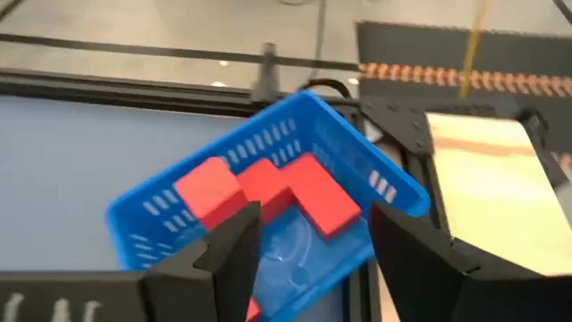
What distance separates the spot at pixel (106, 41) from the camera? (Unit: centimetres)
approximately 166.9 centimetres
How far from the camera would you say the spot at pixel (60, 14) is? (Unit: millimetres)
approximately 1797 millimetres
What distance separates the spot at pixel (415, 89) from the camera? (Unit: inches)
approximately 59.0 inches
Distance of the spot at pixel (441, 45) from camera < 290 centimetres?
yes
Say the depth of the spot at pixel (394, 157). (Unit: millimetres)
approximately 245 millimetres
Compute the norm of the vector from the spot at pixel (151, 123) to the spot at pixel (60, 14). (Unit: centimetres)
approximately 219.4 centimetres
